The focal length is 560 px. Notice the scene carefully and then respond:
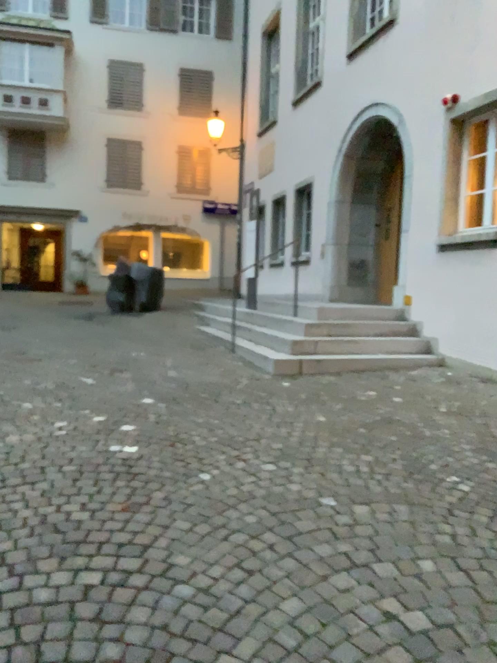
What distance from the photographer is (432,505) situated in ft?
9.63

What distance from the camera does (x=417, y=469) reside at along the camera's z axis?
3404 millimetres

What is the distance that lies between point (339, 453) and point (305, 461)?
274 mm

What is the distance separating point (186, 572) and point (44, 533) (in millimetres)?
736

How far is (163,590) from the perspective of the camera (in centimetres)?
218

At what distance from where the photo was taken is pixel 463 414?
14.7 feet

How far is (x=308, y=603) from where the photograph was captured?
6.96 ft

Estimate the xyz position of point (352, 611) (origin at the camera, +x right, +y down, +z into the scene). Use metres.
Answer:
(0.39, 1.07, 2.08)

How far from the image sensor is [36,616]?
200 cm

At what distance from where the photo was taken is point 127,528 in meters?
2.62

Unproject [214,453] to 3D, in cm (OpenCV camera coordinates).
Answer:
(-21, 83, 359)

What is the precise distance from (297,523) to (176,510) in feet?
2.02

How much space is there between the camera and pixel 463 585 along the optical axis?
225 cm

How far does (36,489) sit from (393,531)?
187 centimetres

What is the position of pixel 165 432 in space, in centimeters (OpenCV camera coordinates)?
(-58, 77, 394)

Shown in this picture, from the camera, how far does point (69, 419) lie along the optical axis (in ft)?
13.6
